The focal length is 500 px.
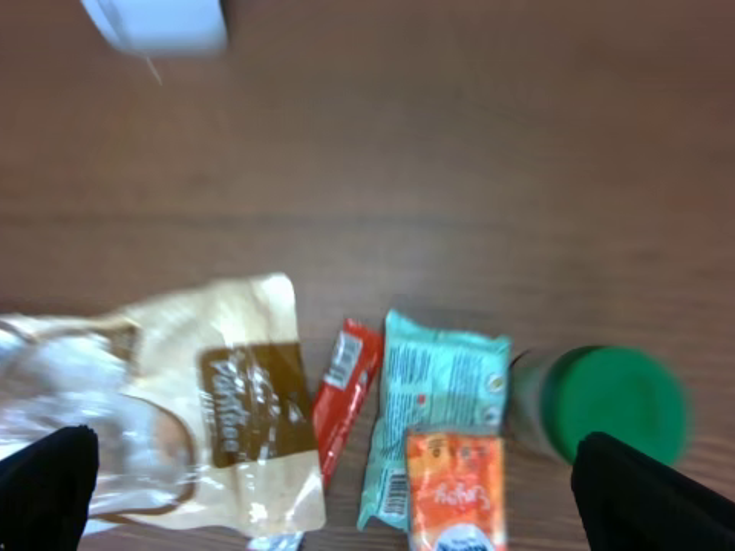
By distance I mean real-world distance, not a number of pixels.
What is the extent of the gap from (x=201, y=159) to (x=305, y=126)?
0.077 m

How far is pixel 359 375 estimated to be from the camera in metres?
0.318

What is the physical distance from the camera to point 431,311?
33.5cm

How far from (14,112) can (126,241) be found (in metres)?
0.130

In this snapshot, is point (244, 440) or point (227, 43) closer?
point (244, 440)

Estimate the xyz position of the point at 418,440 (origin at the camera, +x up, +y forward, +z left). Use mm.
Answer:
(-91, 276, -28)

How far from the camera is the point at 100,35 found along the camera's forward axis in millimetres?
353

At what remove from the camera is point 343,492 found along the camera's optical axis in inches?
12.34

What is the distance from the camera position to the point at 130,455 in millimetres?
290

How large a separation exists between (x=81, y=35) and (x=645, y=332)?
1.482ft

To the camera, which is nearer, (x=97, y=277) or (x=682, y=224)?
(x=97, y=277)

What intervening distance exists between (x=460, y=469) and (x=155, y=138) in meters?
0.294

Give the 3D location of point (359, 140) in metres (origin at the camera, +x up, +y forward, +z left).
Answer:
(0.096, 0.352, 0.007)

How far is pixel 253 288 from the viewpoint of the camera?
328mm

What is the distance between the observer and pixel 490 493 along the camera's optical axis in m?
0.269

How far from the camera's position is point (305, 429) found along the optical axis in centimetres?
30.5
